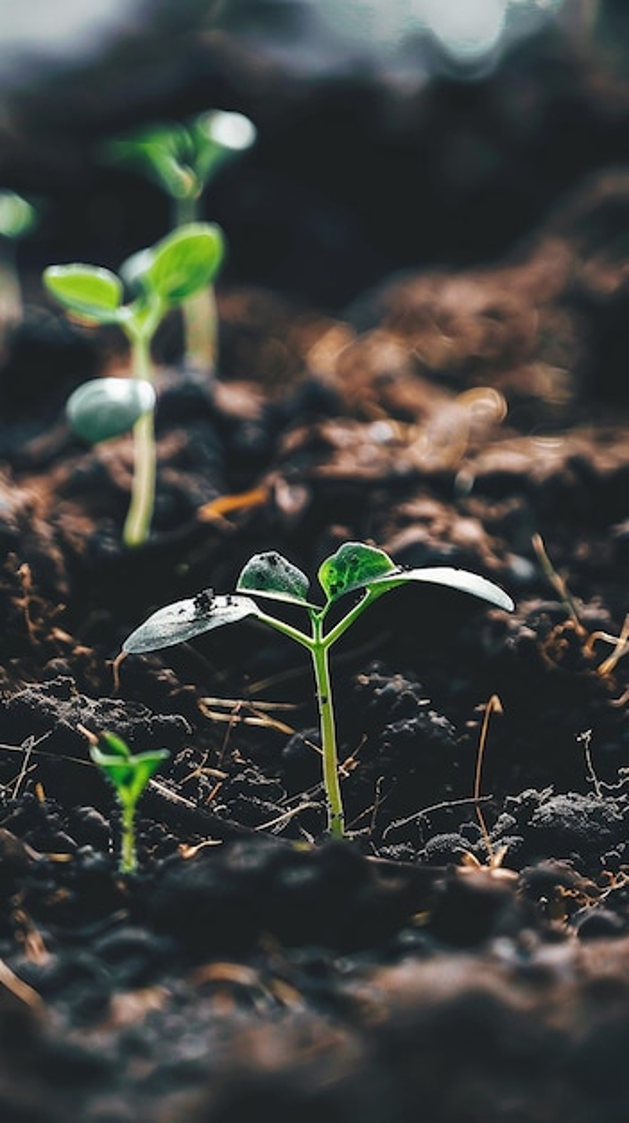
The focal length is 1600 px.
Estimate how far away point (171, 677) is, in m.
0.345
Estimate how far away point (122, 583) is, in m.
0.377
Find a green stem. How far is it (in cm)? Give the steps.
Location: (325, 709)
Endpoints: (310, 612), (343, 836)
Size in the image = sqrt((343 - 310)^2 + (836 - 612)^2) = 226 px
Actual size ≈ 4.2 cm
Depth = focal length * actual size / size in the image = 1600 * 4.2 / 226 = 29.7 cm
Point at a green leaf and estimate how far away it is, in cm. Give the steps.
Location: (448, 582)
Endpoints: (370, 582), (508, 594)
Size in the image = sqrt((508 - 370)^2 + (594 - 582)^2) = 139 px
Actual size ≈ 2.5 cm
Depth = focal length * actual size / size in the image = 1600 * 2.5 / 139 = 28.8 cm
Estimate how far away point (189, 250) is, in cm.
37.2
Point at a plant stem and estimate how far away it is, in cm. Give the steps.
Location: (142, 456)
Endpoints: (140, 544), (144, 334)
Size in the image = sqrt((144 - 140)^2 + (544 - 334)^2) = 210 px
Actual size ≈ 5.1 cm
Depth = focal length * actual size / size in the image = 1600 * 5.1 / 210 = 38.9 cm
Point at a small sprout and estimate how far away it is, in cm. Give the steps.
Location: (321, 635)
Endpoints: (124, 646), (504, 592)
Size in the image = sqrt((504 - 124)^2 + (646 - 592)^2) = 384 px
Actual size ≈ 7.2 cm
Depth = focal length * actual size / size in the image = 1600 * 7.2 / 384 = 30.0 cm
